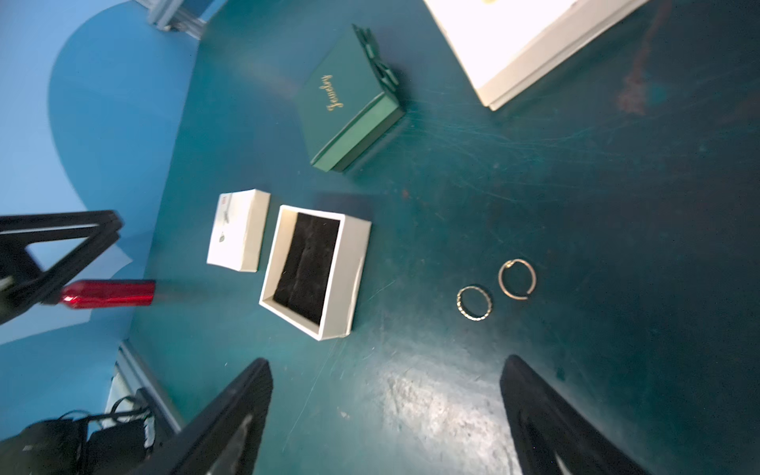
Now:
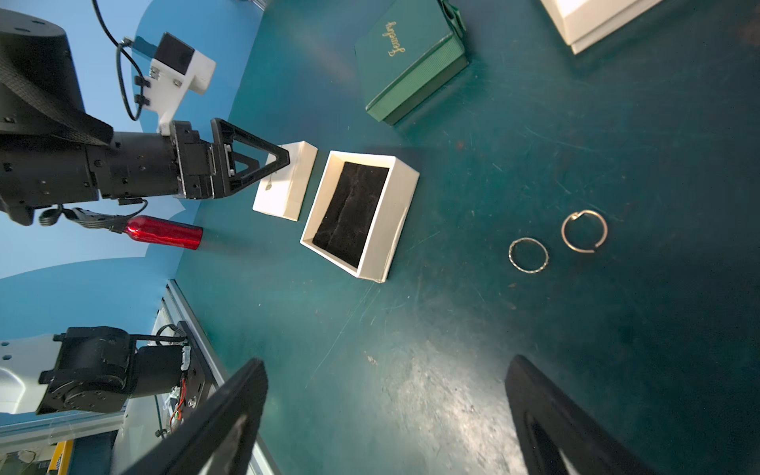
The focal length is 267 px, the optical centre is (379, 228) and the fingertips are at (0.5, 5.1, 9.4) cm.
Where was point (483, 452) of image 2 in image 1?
out of view
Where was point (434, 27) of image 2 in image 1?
[368, 85]
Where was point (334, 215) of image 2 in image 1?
[292, 270]
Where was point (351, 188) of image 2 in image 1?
[306, 241]
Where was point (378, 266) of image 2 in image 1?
[341, 321]
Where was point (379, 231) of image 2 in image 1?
[338, 285]
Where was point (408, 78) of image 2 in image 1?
[349, 132]
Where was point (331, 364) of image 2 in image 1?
[306, 423]
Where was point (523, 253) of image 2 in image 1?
[470, 300]
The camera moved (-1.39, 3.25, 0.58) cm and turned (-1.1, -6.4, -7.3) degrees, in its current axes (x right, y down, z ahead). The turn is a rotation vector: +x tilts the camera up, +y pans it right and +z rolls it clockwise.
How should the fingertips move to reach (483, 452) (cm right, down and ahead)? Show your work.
In image 1: out of view, so can't triangulate
Depth ≈ 14.0 cm
Right of the camera ≈ 5.5 cm
Down from the camera ≈ 11.0 cm
From the fingertips = (right, down, depth) − fingertips = (5.5, 11.0, 14.0) − (0.5, 5.1, 9.4) = (5.0, 5.9, 4.6) cm
If I closed now, would that point be between the fingertips? no
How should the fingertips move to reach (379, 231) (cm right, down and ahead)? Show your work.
In image 1: (338, 285)
Lens distortion: small
Corrected for the turn = (338, 285) rotated by (1.1, 6.4, 7.3) degrees = (362, 275)
Shift in y = 275 − 231 = 44 px
Pixels from centre = 275 − 228 = 47 px
Depth = (focal length × move down − pixels from centre × move ahead) / shift = (267 × 3.25 − 47 × 0.58) / 44 = (867.75 − 27.26) / 44 = 840.49 / 44 = 19.1 cm
Right of the camera = (x − centre x) × depth / focal length = (379 − 379) × 19.1 / 267 = 0.0 cm
Down from the camera = (y − centre y) × depth / focal length = (231 − 228) × 19.1 / 267 = 0.2 cm
From the fingertips = (right, down, depth) − fingertips = (0.0, 0.2, 19.1) − (0.5, 5.1, 9.4) = (-0.5, -4.9, 9.7) cm
If I closed now, would that point be between the fingertips? no
